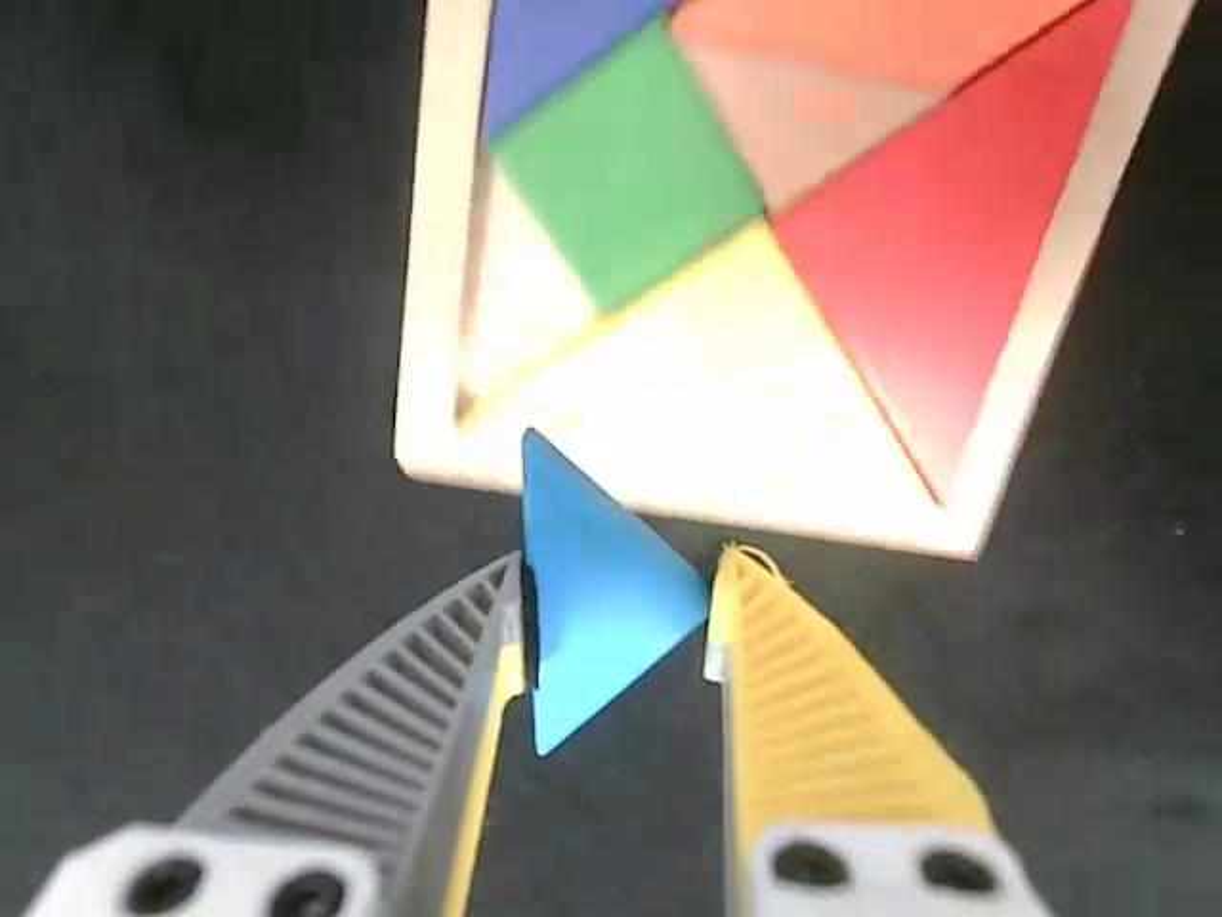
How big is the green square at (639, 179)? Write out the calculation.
Actual span ≈ 3.7 cm
Edge pixels: (573, 81), (692, 256)
Apparent span = √((692 - 573)² + (256 - 81)²) = 212 px
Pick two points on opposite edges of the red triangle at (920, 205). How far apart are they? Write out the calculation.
Actual span ≈ 4.0 cm
Edge pixels: (840, 175), (1037, 250)
Apparent span = √((1037 - 840)² + (250 - 175)²) = 211 px
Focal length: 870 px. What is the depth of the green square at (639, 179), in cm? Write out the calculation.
Depth = focal length · actual span / apparent span = 870 · 3.7 / 212 = 15.2 cm
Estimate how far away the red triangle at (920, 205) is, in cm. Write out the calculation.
Depth = focal length · actual span / apparent span = 870 · 4.0 / 211 = 16.5 cm
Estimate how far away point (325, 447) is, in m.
0.186
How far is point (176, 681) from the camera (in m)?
0.216
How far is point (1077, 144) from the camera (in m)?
0.153
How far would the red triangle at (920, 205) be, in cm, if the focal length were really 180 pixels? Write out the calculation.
Depth = focal length · actual span / apparent span = 180 · 4.0 / 211 = 3.4 cm
